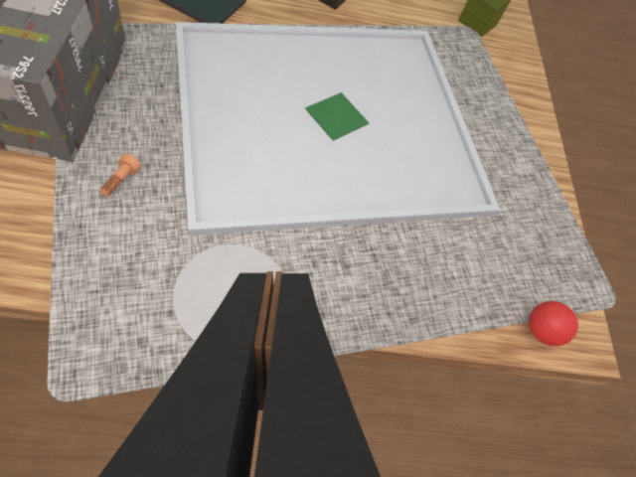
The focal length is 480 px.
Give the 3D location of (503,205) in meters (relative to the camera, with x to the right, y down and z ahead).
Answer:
(0.196, -0.035, 0.512)

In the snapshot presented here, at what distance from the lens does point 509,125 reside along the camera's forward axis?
57.3cm

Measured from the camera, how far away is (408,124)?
541 mm

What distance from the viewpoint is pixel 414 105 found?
1.828 feet

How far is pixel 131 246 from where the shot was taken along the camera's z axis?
1.364 feet

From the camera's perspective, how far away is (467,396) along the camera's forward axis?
1.04 metres

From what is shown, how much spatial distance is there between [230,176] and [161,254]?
101mm

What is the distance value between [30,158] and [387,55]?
407 millimetres

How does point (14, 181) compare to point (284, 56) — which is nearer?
point (14, 181)

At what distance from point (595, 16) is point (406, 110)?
1788 mm

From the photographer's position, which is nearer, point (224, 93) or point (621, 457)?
point (224, 93)

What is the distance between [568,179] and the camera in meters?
0.55

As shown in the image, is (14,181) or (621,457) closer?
(14,181)

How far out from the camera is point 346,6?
632 mm

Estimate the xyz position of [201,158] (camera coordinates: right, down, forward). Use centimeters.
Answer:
(-11.3, -7.8, 46.9)

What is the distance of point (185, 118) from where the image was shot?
480 millimetres

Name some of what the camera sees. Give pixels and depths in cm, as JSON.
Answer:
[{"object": "tile", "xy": [337, 116], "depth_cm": 52.4}, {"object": "ball", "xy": [553, 323], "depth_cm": 41.1}, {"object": "box", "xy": [55, 72], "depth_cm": 38.2}, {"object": "tray", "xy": [288, 154], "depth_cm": 49.1}, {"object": "cube", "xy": [483, 14], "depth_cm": 63.1}, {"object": "coaster", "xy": [213, 282], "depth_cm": 40.9}]

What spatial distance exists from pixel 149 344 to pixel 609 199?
143.4 cm
